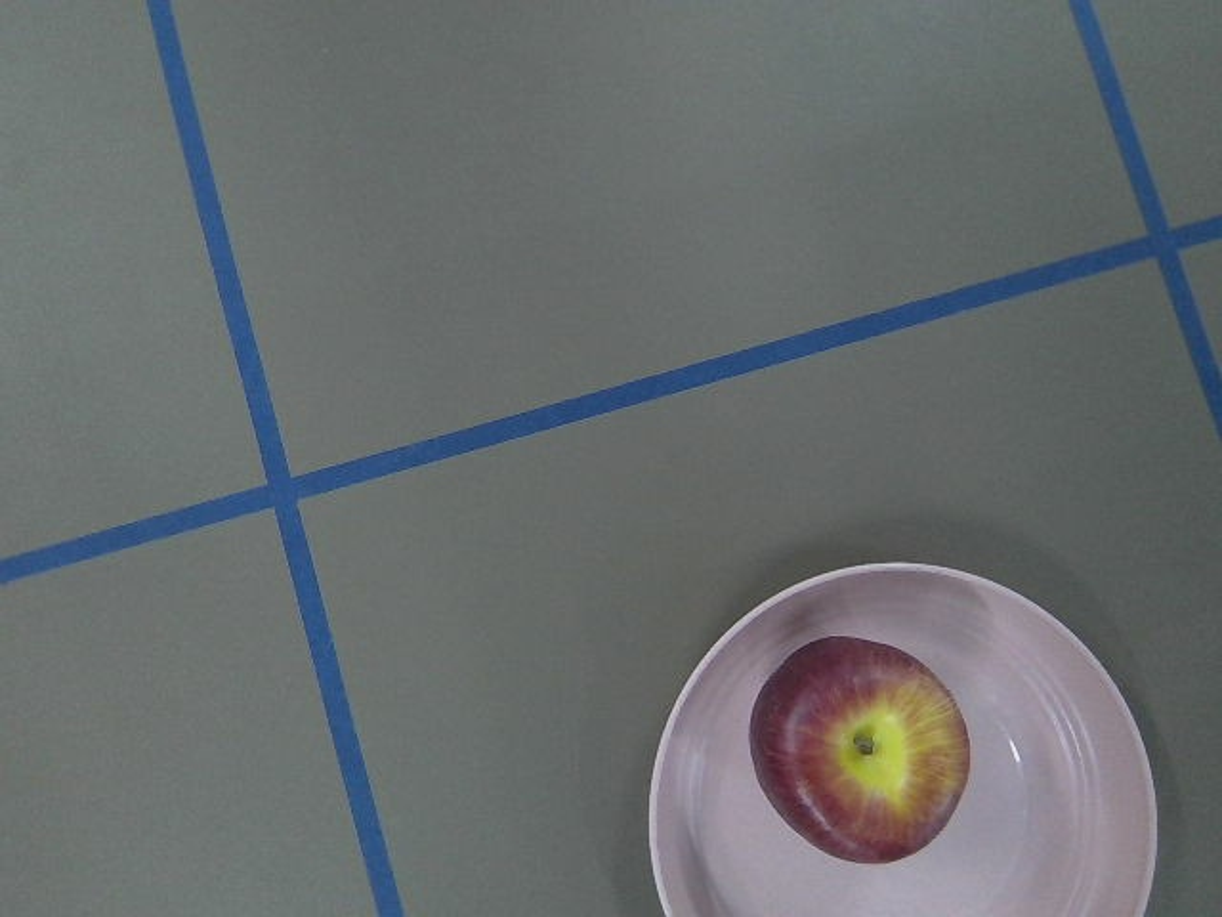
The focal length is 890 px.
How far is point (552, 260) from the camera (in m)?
0.392
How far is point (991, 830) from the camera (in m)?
0.369
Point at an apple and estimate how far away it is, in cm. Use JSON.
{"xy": [860, 734], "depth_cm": 30.6}
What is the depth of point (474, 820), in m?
0.372
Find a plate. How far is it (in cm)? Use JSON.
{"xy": [1051, 835], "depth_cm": 36.6}
